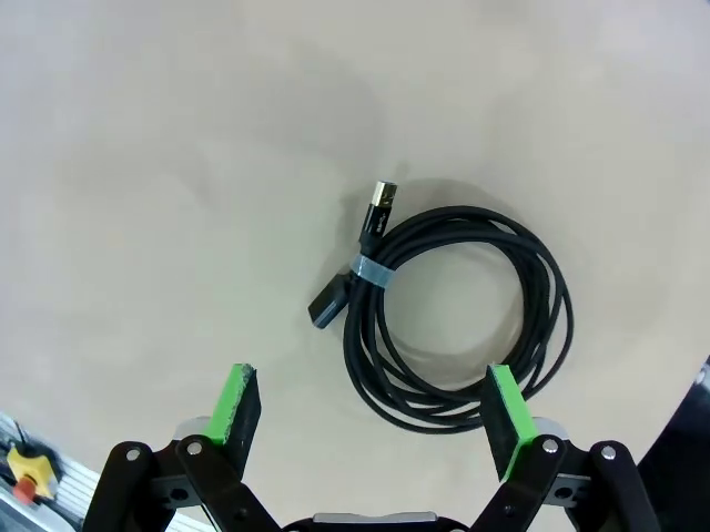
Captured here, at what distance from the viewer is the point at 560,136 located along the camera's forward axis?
211 millimetres

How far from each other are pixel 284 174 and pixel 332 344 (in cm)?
10.9

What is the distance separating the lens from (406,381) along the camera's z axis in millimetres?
243

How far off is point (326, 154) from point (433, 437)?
20.6 cm

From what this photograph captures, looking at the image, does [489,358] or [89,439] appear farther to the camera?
[89,439]

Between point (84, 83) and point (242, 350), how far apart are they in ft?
0.710

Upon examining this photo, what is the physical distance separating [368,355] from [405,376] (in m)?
0.028

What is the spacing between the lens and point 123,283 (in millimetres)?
242

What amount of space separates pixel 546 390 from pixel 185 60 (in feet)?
1.072

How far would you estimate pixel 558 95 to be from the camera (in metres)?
0.203

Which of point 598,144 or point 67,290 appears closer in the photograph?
point 598,144

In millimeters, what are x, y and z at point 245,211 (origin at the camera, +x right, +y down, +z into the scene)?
(-66, -40, 228)

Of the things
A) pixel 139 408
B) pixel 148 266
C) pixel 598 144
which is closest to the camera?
pixel 598 144

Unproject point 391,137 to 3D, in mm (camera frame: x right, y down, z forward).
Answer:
(18, -79, 215)

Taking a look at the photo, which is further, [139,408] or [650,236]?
[139,408]

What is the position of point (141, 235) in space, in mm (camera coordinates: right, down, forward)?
(-140, -28, 233)

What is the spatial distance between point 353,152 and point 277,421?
189 millimetres

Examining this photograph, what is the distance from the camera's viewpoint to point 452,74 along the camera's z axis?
0.203 m

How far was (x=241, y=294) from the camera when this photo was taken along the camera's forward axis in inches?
9.56

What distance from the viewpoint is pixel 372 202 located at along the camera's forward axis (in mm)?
206

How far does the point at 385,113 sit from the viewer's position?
0.211 m

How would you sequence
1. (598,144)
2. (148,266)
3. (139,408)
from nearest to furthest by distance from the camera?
1. (598,144)
2. (148,266)
3. (139,408)

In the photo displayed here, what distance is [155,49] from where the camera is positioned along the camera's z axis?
0.198 metres
